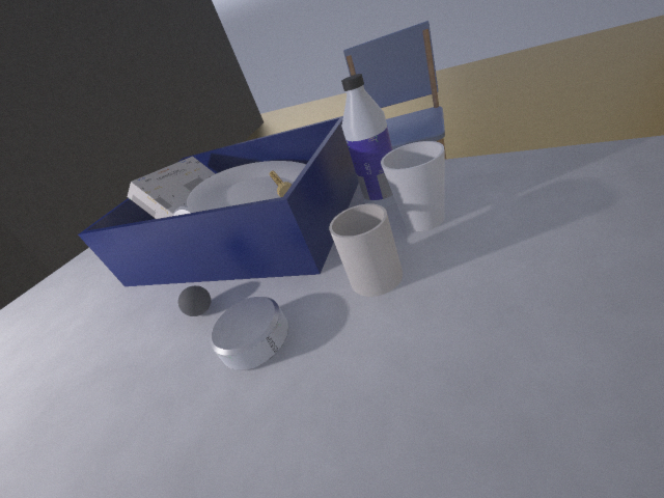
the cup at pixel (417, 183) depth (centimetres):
41.9
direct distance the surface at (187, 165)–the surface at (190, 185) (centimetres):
5.9
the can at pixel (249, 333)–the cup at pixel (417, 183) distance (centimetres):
26.5
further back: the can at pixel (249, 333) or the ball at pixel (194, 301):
ball
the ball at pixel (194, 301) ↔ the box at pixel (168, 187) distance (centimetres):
27.5
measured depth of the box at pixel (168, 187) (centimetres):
62.5
